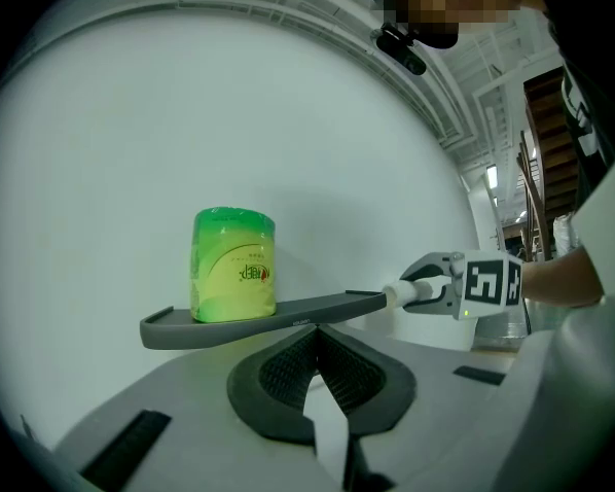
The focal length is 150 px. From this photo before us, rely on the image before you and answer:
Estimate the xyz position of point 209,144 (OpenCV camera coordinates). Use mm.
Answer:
(-170, -174, 217)

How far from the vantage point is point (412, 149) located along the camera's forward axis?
649mm

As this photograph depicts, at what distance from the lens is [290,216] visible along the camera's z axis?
0.862 ft

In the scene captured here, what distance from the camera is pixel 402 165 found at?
0.523 meters

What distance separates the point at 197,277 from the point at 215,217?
5.6cm

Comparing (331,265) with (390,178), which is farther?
(390,178)

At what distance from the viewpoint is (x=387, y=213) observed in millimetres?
395

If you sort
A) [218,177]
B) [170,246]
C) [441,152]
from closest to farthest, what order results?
[170,246]
[218,177]
[441,152]

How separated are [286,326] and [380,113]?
900 mm

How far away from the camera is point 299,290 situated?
248mm

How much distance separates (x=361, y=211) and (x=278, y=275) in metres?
0.240

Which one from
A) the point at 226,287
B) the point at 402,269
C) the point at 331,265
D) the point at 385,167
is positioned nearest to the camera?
the point at 226,287

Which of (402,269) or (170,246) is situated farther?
(402,269)

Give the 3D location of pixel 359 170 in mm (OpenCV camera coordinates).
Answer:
(135, -200, 373)

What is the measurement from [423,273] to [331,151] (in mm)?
336

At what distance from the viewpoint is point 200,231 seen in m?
0.130

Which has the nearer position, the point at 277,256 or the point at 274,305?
the point at 274,305

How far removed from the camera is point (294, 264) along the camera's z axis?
25.2cm

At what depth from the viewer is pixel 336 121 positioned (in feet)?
1.243

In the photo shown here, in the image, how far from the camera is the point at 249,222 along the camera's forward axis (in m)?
0.143

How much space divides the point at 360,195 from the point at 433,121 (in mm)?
2260

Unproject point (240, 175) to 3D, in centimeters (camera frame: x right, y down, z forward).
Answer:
(-11.2, -11.6, 23.4)

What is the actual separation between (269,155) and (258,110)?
0.133 metres
